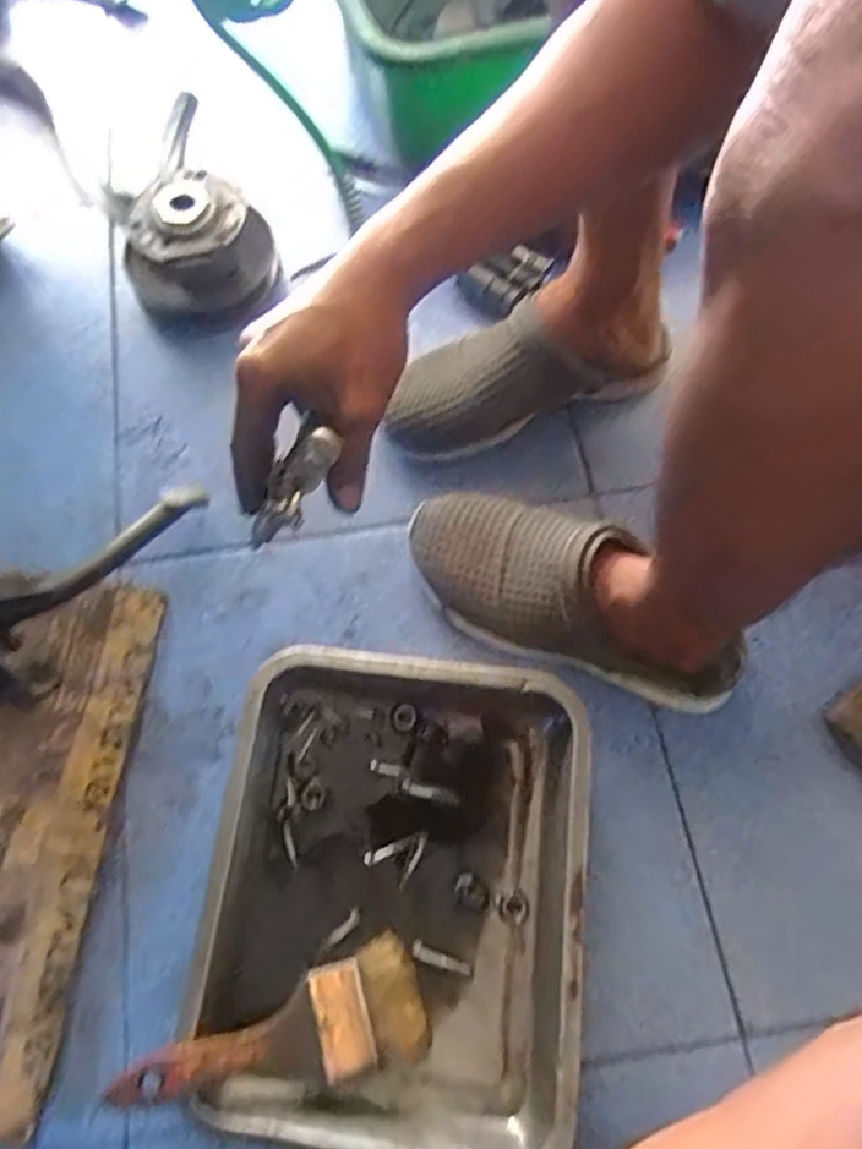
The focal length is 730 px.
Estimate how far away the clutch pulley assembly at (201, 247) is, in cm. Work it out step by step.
Opposite edges: (122, 253), (278, 253)
Physical size ≈ 14.3 cm
Apparent size = 278 - 122 = 156 px
Depth = focal length * physical size / apparent size = 730 * 14.3 / 156 = 66.9 cm
